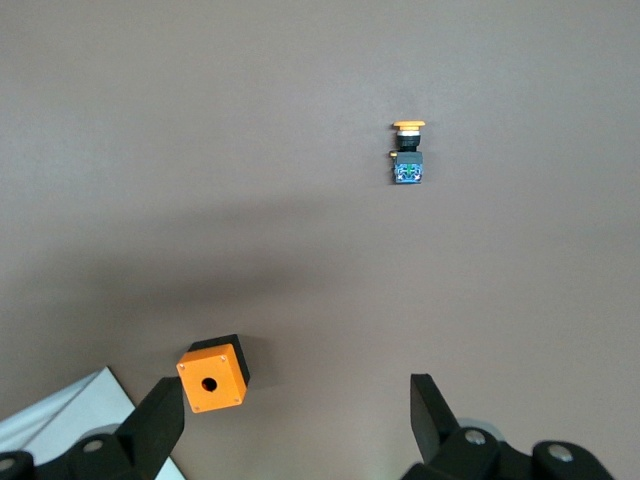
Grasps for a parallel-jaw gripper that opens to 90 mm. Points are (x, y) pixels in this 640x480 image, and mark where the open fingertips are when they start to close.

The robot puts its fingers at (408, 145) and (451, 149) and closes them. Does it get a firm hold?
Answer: No

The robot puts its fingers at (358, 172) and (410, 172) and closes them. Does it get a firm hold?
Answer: No

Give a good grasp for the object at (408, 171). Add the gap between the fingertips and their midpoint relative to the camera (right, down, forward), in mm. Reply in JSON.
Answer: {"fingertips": [[382, 153], [427, 151]], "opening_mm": 58, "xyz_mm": [108, -116, 505]}

